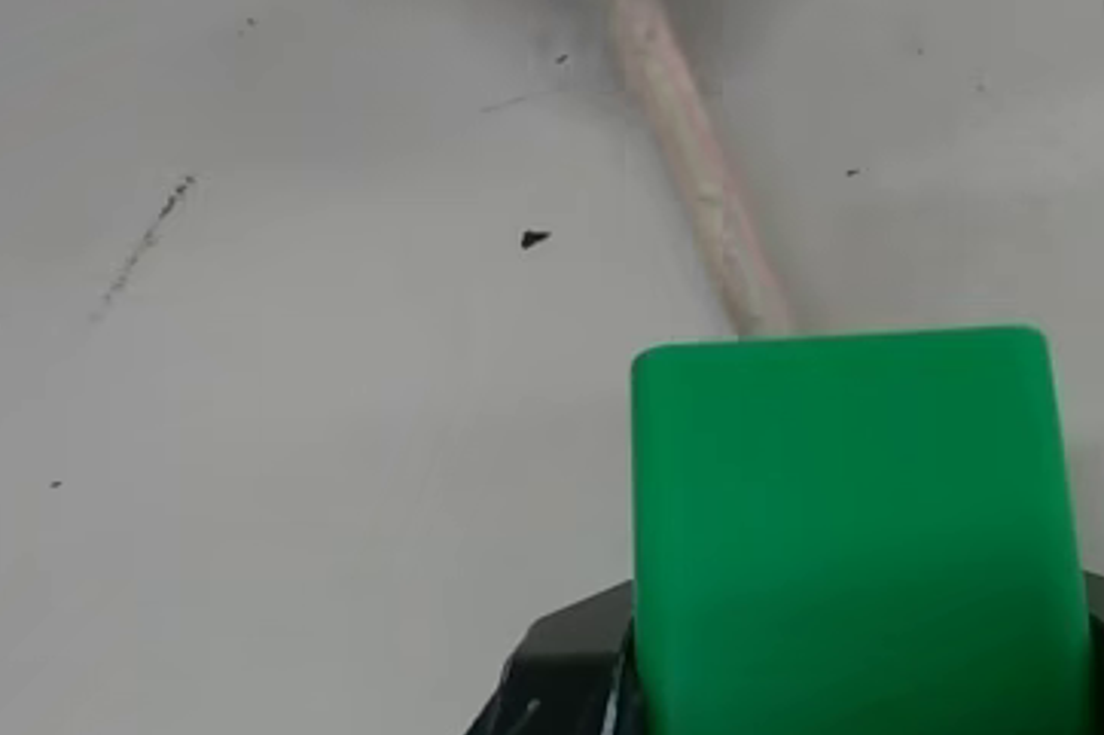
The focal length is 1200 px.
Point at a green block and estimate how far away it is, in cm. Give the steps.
Location: (861, 608)
Endpoints: (638, 568), (1073, 545)
Size in the image = √((1073 − 638)² + (568 − 545)²) = 436 px
True size ≈ 2.7 cm
Distance from the camera = focal length × true size / size in the image = 1200 × 2.7 / 436 = 7.4 cm
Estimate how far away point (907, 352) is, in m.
0.078
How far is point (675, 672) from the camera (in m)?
0.073
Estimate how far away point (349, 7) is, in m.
0.122
